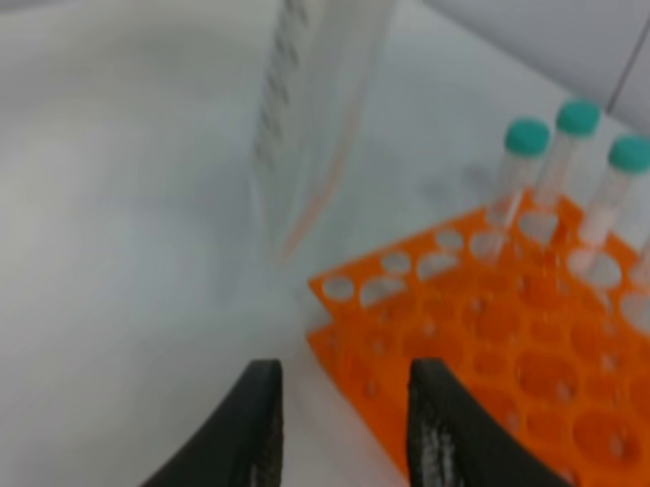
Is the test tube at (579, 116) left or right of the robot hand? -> Right
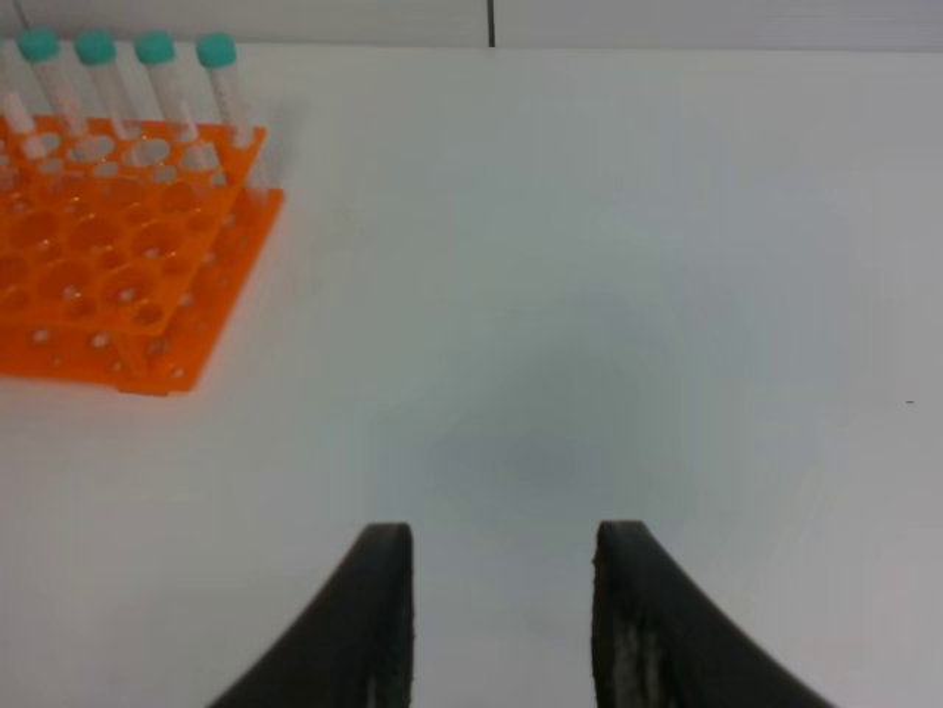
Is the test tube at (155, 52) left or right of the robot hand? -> Left
